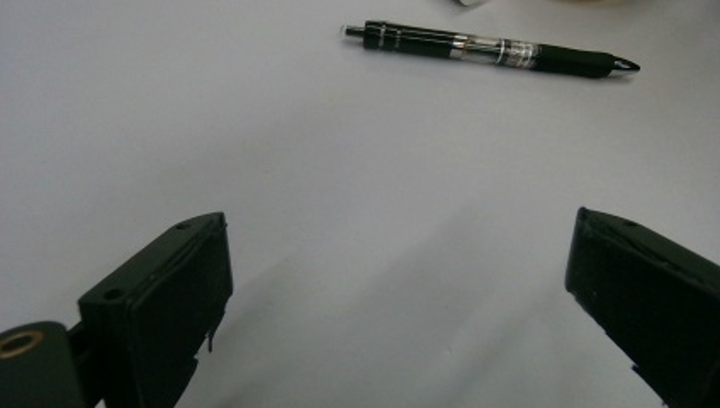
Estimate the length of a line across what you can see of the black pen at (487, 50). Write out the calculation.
Real span ≈ 14.8 cm
Edges: (343, 30), (634, 71)
Apparent span = √((634 − 343)² + (71 − 30)²) = 294 px
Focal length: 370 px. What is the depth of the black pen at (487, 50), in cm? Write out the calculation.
Distance from the camera = focal length × real span ÷ apparent span = 370 × 14.8 ÷ 294 = 18.6 cm
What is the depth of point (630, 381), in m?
0.113
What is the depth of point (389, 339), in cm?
11.4
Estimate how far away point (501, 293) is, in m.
0.125
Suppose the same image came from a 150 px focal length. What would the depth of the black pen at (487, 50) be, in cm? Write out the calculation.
Distance from the camera = focal length × real span ÷ apparent span = 150 × 14.8 ÷ 294 = 7.6 cm
